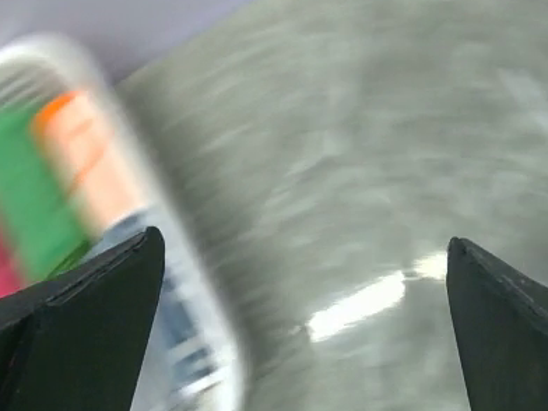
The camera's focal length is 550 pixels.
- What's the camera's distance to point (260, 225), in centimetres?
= 44.2
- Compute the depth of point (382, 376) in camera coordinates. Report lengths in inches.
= 15.5
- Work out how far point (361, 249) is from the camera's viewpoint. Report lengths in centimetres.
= 41.1
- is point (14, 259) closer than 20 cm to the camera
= no
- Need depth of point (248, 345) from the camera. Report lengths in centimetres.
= 43.3
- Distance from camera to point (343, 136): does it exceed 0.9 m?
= no
